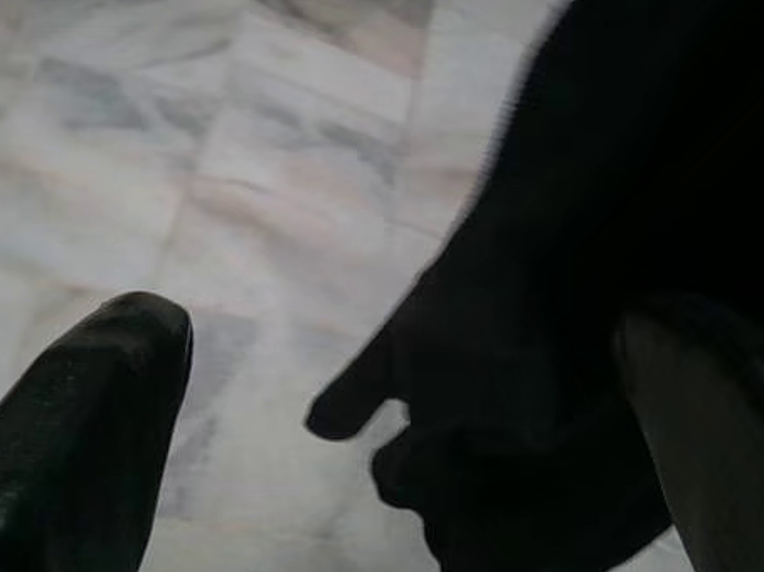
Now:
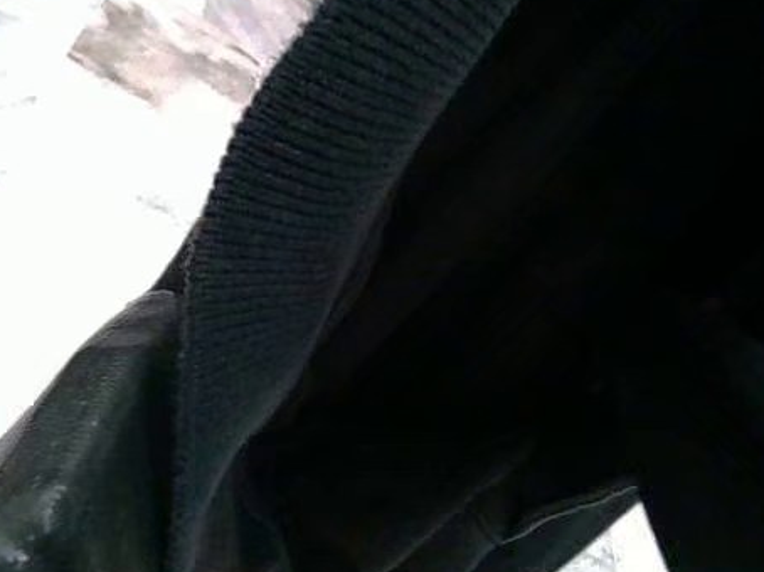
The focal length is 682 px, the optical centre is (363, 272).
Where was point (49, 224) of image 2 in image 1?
[249, 165]
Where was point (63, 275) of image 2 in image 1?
[264, 212]
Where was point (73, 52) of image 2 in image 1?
out of view
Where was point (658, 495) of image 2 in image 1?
on the gripper
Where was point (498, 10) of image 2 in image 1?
on the gripper
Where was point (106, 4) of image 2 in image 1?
out of view
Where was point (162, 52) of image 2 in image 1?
out of view
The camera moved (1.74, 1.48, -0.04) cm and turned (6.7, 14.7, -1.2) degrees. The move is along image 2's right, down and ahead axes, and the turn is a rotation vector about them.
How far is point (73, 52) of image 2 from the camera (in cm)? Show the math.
Same point in image 1: out of view, so can't triangulate
Depth ≈ 105.1 cm
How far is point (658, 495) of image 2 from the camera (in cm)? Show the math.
Same point in image 1: it moves with the camera, so can't triangulate
Depth ≈ 8.1 cm
